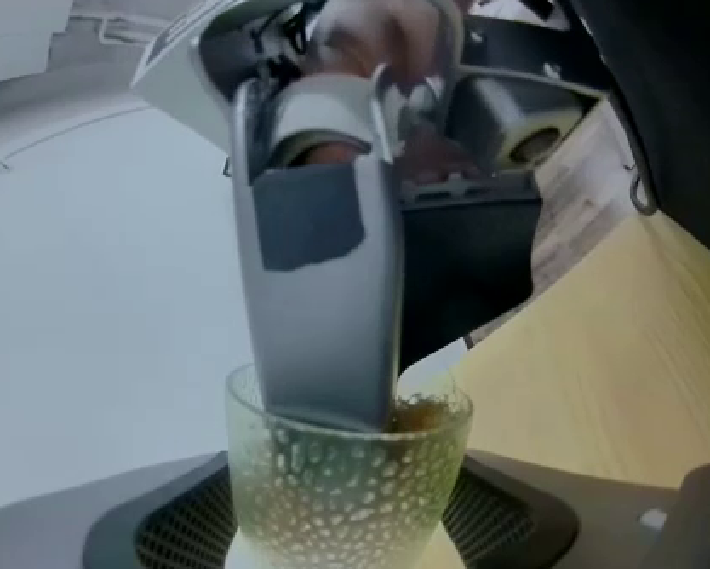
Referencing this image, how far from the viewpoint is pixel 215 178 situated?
3.189 feet

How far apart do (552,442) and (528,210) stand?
20.8 cm

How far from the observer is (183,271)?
0.565 m

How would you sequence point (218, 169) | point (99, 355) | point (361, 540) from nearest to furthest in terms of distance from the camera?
point (361, 540), point (99, 355), point (218, 169)

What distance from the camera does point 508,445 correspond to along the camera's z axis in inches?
8.17

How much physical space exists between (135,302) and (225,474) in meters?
0.585

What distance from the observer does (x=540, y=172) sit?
122.8 cm

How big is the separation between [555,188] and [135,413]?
5.756 ft

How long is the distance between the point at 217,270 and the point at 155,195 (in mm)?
402

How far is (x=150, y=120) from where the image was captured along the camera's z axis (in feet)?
3.683

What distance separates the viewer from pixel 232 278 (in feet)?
2.098

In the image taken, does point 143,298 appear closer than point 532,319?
No

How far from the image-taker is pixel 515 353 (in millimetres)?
254

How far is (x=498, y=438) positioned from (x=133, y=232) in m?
0.874

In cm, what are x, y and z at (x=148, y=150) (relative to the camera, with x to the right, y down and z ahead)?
(-87.1, -62.0, 88.1)

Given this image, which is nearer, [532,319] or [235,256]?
[532,319]

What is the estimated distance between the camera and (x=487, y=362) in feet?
0.920

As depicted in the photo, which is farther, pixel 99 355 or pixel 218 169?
pixel 218 169

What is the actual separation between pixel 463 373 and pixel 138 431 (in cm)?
50.7

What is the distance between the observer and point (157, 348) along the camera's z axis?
1.327 ft

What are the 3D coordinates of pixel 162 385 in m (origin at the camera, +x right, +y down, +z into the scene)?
(-0.347, 0.173, 0.364)

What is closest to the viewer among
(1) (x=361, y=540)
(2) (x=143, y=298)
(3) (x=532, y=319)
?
(1) (x=361, y=540)

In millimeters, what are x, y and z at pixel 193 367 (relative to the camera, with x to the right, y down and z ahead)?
(-314, 153, 423)
